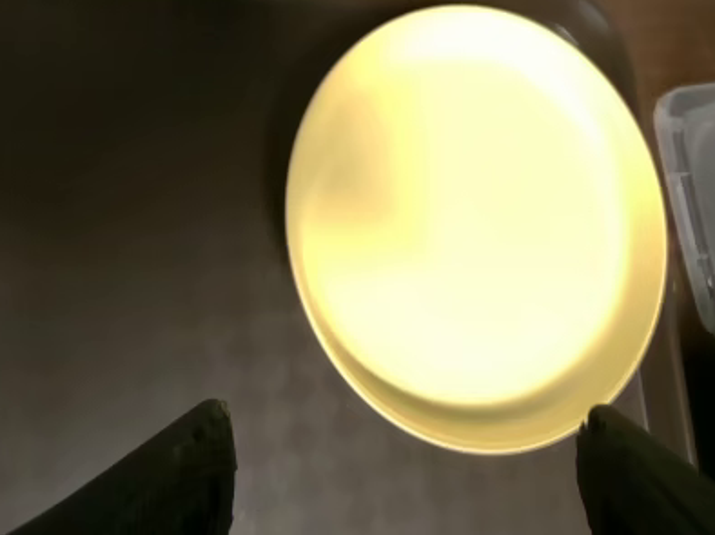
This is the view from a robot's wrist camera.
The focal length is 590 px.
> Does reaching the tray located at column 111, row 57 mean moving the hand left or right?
Left, judging by the image.
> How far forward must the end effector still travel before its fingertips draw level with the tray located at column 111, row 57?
5.5 inches more.
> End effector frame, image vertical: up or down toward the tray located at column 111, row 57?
Up.
